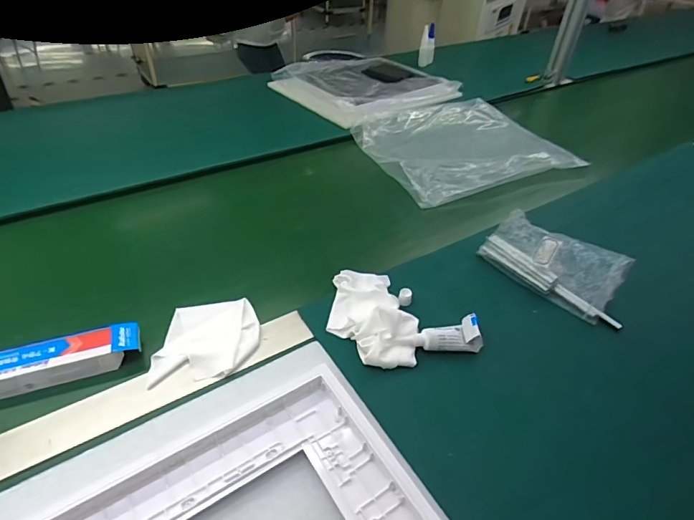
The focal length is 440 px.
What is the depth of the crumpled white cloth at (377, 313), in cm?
52.8
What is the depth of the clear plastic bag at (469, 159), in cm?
91.6
